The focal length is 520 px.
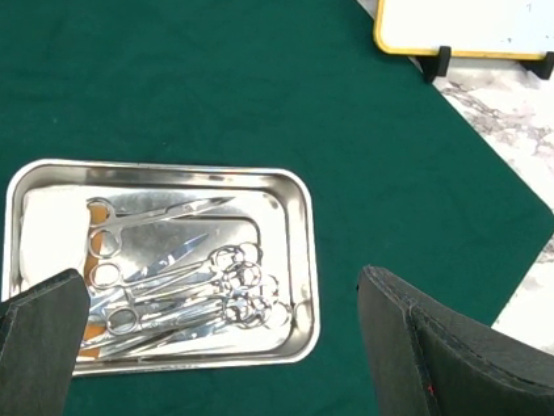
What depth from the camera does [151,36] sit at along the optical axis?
18.71 inches

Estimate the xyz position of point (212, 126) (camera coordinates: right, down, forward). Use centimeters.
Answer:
(-6.1, -7.5, 47.5)

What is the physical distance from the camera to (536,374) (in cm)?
7.4

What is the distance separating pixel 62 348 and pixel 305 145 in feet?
1.307

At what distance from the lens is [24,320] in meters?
0.103

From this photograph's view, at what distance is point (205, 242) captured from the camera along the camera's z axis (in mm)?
447

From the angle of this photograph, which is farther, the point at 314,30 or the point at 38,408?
the point at 314,30

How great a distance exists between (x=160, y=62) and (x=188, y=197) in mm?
131

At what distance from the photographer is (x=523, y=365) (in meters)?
0.079

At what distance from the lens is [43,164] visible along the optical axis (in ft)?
1.248

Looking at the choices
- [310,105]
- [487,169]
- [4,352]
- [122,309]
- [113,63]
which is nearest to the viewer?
[4,352]

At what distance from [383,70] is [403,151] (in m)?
0.090

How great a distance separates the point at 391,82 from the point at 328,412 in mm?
338

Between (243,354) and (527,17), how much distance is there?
0.471 m

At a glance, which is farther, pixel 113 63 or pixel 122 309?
pixel 113 63

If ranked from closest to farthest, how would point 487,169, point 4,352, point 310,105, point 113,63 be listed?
point 4,352
point 113,63
point 310,105
point 487,169

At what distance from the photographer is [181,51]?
482 millimetres

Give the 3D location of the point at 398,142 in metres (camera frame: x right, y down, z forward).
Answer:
(0.125, -0.068, 0.540)

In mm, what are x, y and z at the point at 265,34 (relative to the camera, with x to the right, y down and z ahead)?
(-12, -173, 516)

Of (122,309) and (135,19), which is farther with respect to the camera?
(135,19)

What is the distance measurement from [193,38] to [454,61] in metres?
0.300

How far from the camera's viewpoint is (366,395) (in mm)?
466

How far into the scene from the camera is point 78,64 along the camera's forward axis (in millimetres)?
445
